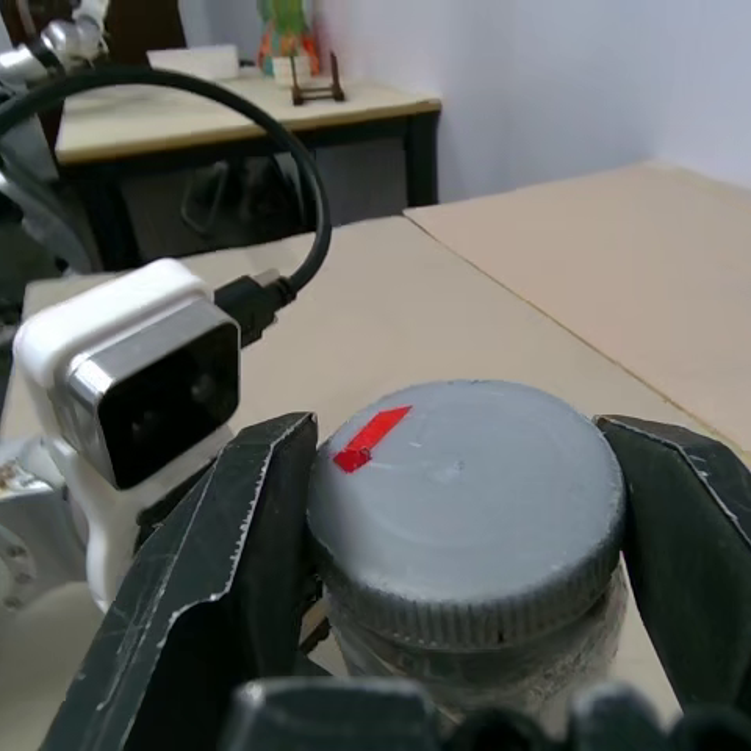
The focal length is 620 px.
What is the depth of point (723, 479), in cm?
7.0
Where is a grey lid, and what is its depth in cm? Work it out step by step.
Position in the image: (463, 501)
Opposite edges: (309, 515), (623, 515)
Span in pixels = 623 - 309 = 314 px
True span ~ 4.3 cm
Depth = focal length * true span / span in pixels = 620 * 4.3 / 314 = 8.5 cm
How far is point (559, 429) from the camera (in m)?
0.096
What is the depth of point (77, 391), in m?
0.138
